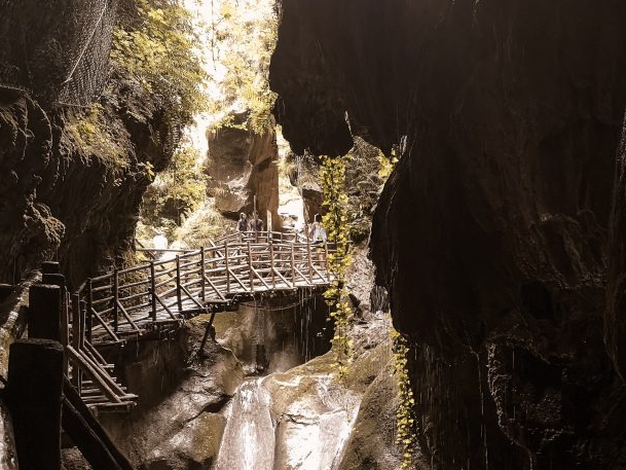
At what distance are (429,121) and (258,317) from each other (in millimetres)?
16669

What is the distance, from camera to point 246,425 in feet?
53.4

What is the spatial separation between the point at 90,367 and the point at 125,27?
963cm

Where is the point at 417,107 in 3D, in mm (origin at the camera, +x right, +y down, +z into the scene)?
(1023, -1234, 7052)

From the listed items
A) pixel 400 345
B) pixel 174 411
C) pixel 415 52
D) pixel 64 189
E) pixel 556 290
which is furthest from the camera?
pixel 174 411

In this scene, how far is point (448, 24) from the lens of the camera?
668 centimetres

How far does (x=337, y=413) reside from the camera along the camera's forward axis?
13.8 m

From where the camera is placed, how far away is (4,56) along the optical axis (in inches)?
418

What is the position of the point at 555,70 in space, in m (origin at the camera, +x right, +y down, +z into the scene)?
(1.76, -1.19, 5.17)

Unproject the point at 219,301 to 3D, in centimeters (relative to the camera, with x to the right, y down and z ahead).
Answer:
(-229, 168, 1845)

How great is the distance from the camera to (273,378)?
16367mm

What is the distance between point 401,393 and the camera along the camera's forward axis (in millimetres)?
10638

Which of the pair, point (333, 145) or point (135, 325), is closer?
point (333, 145)

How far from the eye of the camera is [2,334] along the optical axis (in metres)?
3.32

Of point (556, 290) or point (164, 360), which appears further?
point (164, 360)

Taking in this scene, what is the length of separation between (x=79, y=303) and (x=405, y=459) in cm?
543

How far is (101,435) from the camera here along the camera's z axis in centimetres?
545

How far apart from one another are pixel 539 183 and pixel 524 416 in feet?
10.2

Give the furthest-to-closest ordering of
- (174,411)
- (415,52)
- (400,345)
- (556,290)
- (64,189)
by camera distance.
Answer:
1. (174,411)
2. (64,189)
3. (400,345)
4. (415,52)
5. (556,290)

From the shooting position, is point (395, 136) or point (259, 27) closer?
point (395, 136)

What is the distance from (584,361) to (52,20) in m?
8.08

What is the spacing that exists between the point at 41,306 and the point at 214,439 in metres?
13.6

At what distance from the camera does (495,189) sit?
6.25 metres
